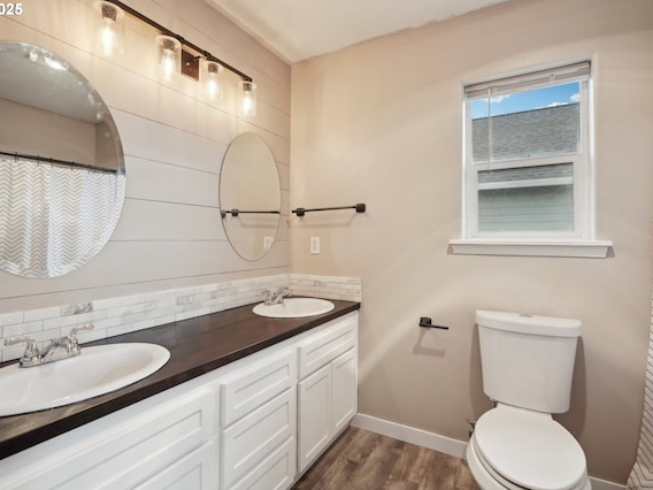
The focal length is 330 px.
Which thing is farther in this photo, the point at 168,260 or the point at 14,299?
the point at 168,260

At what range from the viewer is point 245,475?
1.26 meters

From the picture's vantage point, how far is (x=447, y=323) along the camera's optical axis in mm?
1852

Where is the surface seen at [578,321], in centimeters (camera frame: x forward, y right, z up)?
(148, 116, -35)

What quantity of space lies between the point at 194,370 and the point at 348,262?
128cm

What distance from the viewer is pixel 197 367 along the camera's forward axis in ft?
3.51

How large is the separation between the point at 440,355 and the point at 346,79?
1830mm

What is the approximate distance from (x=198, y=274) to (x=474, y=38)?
1.96m

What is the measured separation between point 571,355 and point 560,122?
117 cm

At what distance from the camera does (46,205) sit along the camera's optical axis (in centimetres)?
123

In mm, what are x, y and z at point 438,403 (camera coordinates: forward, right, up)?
(1888, 648, -910)

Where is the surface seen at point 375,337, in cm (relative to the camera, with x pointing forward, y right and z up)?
(208, 31, -58)

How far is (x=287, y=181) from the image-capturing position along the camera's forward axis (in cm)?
240

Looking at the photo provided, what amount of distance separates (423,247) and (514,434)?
3.23 ft

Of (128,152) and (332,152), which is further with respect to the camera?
(332,152)

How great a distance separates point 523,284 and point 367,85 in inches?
59.2

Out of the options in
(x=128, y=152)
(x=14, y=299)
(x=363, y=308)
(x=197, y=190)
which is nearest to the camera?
(x=14, y=299)

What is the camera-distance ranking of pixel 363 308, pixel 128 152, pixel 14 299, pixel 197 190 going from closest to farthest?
pixel 14 299, pixel 128 152, pixel 197 190, pixel 363 308

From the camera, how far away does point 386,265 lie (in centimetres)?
204

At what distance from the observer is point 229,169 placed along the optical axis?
6.28 feet

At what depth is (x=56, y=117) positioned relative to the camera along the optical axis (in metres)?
1.26

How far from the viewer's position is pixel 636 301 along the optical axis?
1.45 meters

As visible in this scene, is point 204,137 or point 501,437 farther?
point 204,137
